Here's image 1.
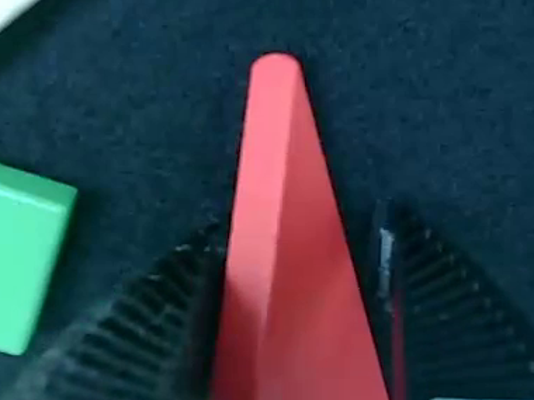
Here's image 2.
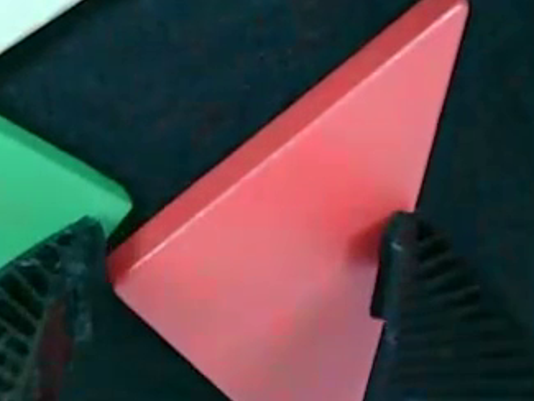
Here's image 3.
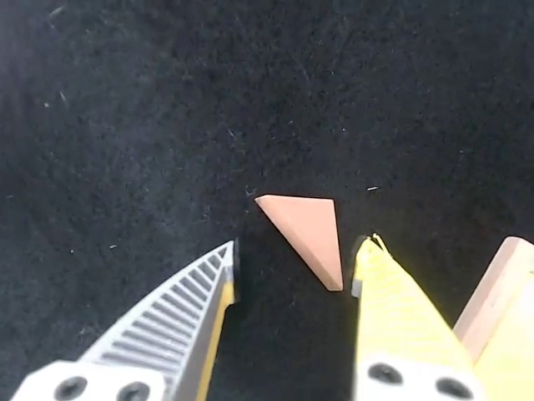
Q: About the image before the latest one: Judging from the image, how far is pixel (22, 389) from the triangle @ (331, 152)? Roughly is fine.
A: 0.06 meters
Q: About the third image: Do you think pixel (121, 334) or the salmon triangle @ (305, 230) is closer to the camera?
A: pixel (121, 334)
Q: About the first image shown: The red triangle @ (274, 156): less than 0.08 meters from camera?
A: no
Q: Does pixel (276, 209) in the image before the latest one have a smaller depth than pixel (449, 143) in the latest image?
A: yes
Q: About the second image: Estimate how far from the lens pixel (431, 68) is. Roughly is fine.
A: 0.12 meters
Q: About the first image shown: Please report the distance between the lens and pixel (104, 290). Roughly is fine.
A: 0.14 meters
